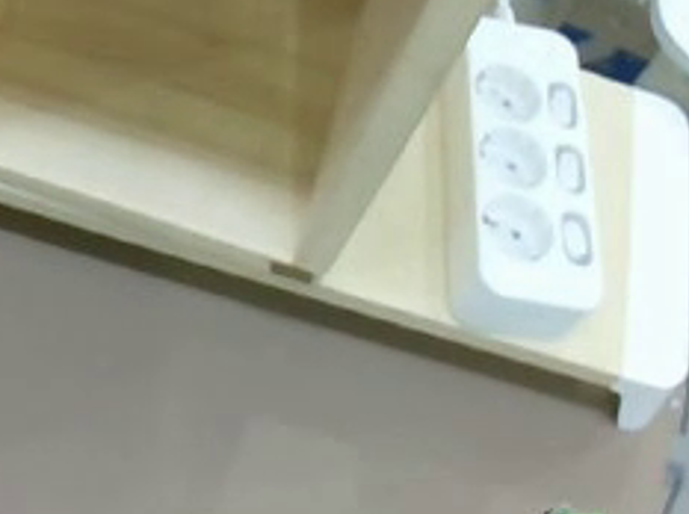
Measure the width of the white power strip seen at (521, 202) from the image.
7.8 cm
